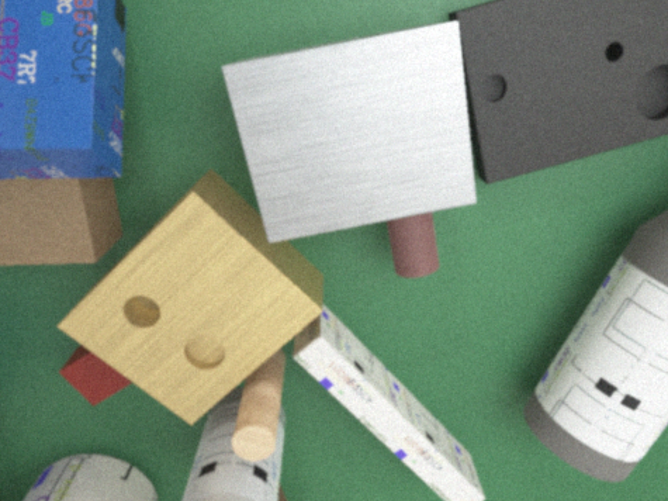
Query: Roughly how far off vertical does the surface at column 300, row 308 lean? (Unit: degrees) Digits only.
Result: 90
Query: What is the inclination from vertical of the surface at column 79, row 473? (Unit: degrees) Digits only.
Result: 0
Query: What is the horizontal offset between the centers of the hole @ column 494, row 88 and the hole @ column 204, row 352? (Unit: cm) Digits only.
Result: 18.2
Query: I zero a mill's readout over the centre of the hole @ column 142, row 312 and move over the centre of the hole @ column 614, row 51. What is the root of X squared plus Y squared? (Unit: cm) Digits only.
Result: 24.6
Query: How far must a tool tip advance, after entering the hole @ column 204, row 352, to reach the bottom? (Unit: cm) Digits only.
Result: 0.6
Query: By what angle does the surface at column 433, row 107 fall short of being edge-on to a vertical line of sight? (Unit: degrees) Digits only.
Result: 90
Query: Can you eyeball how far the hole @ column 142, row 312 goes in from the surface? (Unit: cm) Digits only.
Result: 1.9
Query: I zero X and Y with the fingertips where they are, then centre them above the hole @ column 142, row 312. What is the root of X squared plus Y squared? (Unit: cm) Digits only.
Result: 9.3
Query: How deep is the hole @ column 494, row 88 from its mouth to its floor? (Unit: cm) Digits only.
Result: 0.6
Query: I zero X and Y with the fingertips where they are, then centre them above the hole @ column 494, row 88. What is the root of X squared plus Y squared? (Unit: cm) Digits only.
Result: 9.9
